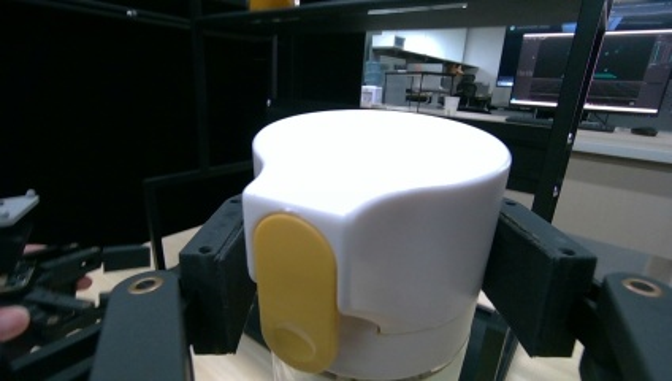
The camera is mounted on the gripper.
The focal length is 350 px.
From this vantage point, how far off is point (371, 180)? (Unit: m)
0.061 metres.
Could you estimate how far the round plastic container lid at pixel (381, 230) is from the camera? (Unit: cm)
6.1 centimetres.
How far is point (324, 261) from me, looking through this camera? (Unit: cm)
6.1 centimetres.
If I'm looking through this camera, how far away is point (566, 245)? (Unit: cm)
7.5 centimetres.
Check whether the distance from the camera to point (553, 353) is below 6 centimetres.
No.
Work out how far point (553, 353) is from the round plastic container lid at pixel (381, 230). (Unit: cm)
5.2 centimetres.
